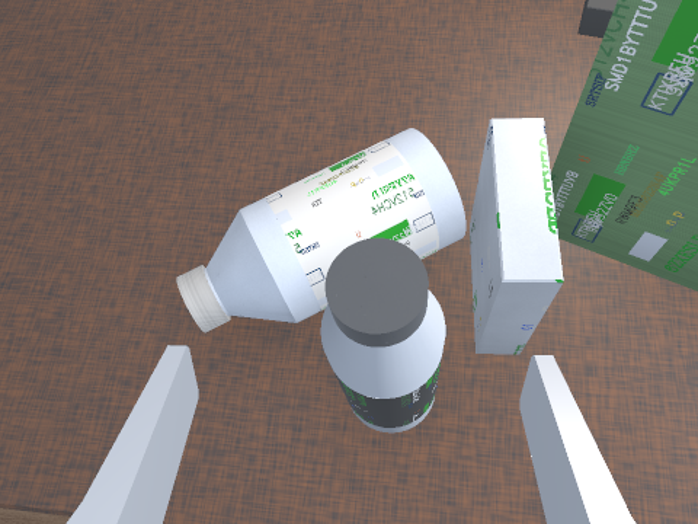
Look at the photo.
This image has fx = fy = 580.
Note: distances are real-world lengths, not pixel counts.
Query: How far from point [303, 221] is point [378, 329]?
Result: Approx. 0.108 meters
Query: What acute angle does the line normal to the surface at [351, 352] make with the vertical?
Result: Approx. 71 degrees
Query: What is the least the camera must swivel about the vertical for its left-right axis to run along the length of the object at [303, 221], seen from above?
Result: Approx. 27 degrees
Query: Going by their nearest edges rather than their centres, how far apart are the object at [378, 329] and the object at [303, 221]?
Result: Approx. 0.021 meters
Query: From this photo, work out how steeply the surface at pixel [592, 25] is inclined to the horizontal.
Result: Approx. 90 degrees
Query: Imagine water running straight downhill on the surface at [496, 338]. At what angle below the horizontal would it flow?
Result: Approx. 90 degrees
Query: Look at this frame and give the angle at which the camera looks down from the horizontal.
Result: Approx. 65 degrees
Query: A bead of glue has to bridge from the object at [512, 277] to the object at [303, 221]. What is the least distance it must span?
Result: Approx. 0.005 meters
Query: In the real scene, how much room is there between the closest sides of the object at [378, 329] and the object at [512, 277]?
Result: Approx. 0.023 meters
